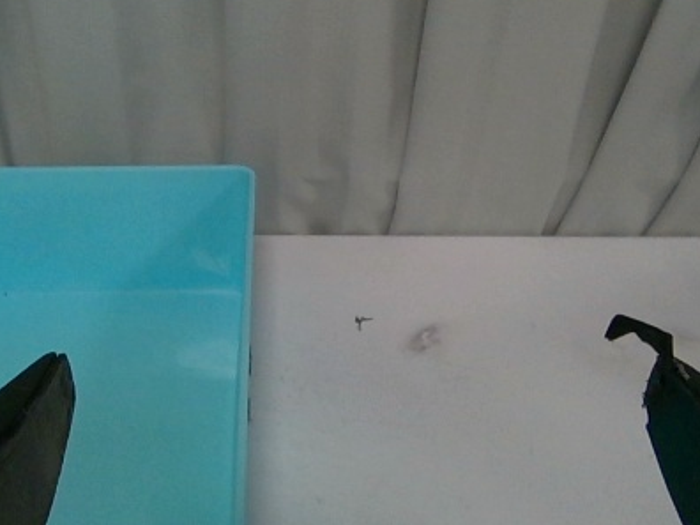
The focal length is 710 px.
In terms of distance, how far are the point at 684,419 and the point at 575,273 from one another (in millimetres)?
497

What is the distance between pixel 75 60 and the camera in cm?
45.8

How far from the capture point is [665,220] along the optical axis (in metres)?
0.61

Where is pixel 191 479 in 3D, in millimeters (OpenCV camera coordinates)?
(-86, 118, 385)

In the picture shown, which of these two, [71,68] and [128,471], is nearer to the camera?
[128,471]

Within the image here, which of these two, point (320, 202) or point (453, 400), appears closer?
point (453, 400)

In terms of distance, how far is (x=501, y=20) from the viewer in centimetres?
46.7

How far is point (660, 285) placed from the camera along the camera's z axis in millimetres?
571

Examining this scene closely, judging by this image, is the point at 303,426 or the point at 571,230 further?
the point at 571,230

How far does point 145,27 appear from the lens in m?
0.45

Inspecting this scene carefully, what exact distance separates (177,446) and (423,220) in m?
0.28

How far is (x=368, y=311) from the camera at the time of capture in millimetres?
520

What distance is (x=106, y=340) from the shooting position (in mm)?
469

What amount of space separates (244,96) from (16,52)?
16.0cm

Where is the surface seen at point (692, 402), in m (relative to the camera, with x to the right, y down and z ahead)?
(0.043, 0.018, 0.096)

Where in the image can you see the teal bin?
(99, 188)

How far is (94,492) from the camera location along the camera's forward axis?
14.63 inches

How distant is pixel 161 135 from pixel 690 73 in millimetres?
382
